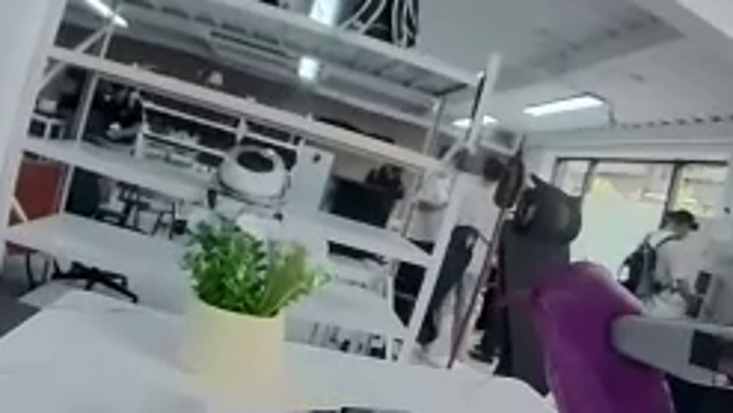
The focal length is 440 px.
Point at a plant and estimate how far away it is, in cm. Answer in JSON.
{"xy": [247, 274], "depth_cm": 46.4}
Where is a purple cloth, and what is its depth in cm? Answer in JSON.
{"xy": [618, 408], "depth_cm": 23.0}
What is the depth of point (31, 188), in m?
2.099
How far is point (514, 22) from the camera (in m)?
3.288
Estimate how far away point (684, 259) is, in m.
3.091
